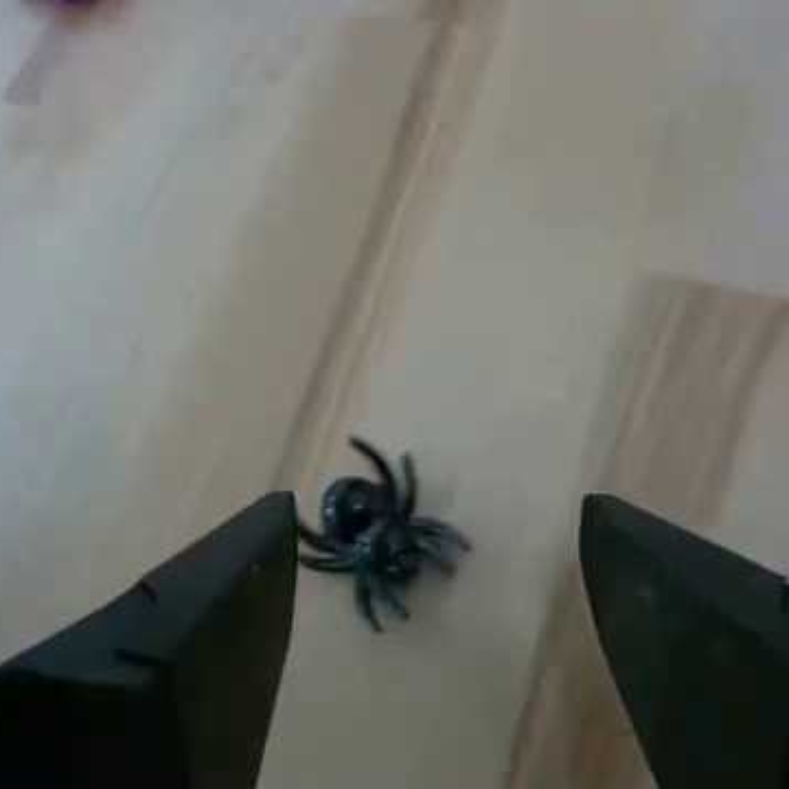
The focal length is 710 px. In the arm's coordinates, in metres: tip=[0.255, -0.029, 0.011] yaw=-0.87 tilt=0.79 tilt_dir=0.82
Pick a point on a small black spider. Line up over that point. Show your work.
Small black spider: at (380, 529)
Going straight down, the gripper lands at: (446, 555)
Error right in the image ≈ -0.011 m
Error up in the image ≈ 0.005 m
Image right, in the arm's axes = (cos(yaw), sin(yaw)) = (cos(-0.87), sin(-0.87)) = (0.645, -0.764)
Image up, in the arm's axes = (-sin(yaw), cos(yaw)) = (0.764, 0.645)
Move = error right × image right + error up × image up = -0.011 × (0.645, -0.764) + 0.005 × (0.764, 0.645) = (-0.003, 0.012) m
New position = tip + move = (0.255, -0.029) + (-0.003, 0.012) = (0.252, -0.017) m
Distance to move = √((-0.003)² + 0.012²) = 0.012 m
Already lined up (within 0.02 m)? 0.012 < 0.02, so yes
